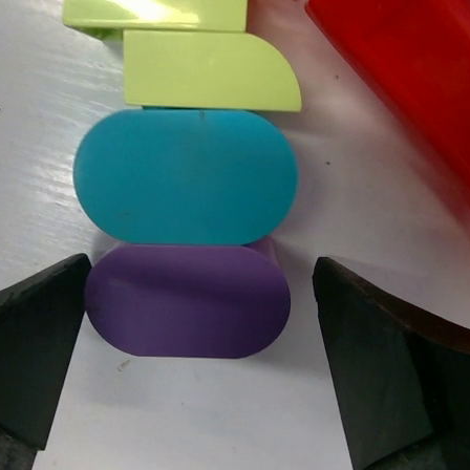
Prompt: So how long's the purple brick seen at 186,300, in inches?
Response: I'd put the purple brick seen at 186,300 at 2.5 inches.

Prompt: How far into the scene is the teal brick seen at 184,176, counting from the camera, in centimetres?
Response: Roughly 11.6 centimetres from the viewpoint.

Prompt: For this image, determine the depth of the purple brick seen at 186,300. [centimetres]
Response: Estimated at 12.5 centimetres.

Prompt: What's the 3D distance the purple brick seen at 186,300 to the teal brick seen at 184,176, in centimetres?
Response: Close to 3.8 centimetres.

